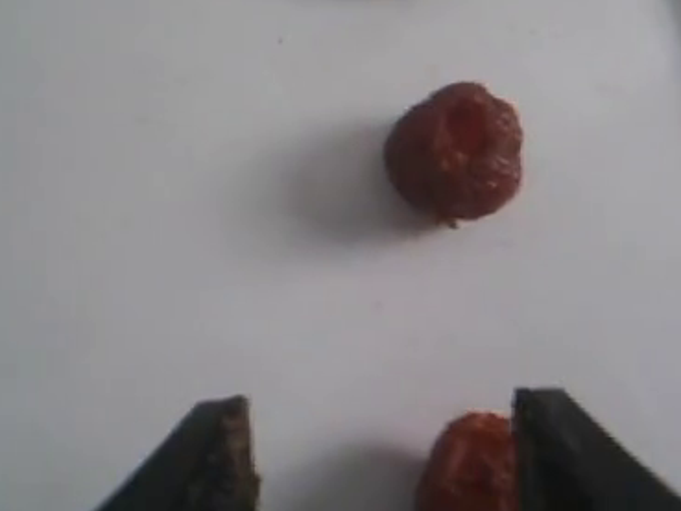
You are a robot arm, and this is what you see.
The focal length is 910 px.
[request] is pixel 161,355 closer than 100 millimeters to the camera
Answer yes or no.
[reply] No
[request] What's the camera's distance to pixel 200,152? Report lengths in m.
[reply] 0.176 meters
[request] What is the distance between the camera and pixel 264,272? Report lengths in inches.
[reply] 6.9 inches
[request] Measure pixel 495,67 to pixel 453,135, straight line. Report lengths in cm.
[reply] 3.4 centimeters
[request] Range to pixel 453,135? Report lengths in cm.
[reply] 16.2 centimeters
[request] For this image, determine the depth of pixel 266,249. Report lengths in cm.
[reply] 17.5 centimeters
